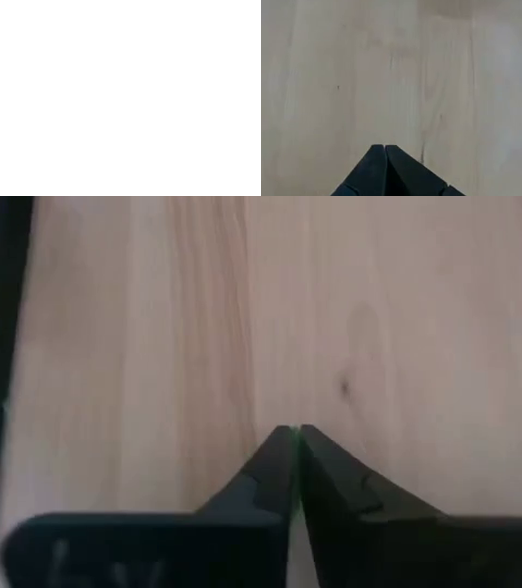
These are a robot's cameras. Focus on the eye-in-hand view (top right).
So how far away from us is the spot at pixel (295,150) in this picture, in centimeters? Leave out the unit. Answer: 19.3
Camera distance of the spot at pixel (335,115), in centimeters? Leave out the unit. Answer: 20.7
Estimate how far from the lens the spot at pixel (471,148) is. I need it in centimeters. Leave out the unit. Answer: 23.1
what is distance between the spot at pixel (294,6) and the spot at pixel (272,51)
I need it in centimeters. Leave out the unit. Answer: 3.9
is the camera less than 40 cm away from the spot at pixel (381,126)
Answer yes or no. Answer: yes
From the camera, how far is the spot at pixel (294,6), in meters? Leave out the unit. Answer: 0.219
